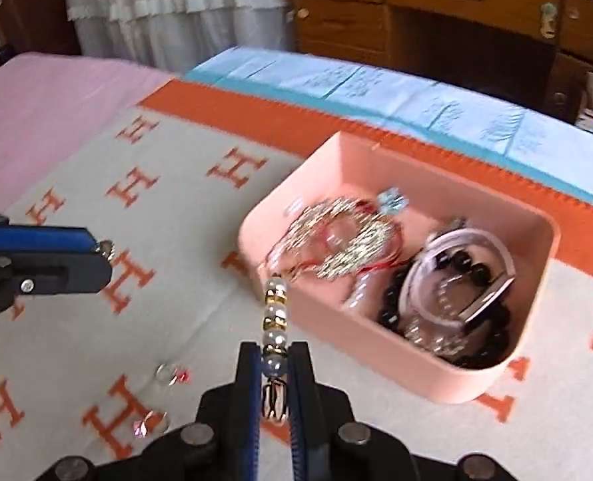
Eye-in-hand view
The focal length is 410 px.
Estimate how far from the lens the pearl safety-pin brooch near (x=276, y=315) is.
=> 13.6 centimetres
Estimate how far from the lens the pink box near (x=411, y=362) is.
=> 19.0 centimetres
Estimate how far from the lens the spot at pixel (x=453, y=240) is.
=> 24.5 centimetres
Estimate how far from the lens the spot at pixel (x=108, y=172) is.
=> 40.4 centimetres
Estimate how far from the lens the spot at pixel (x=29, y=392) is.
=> 23.6 centimetres
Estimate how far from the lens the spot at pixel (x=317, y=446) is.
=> 7.5 centimetres
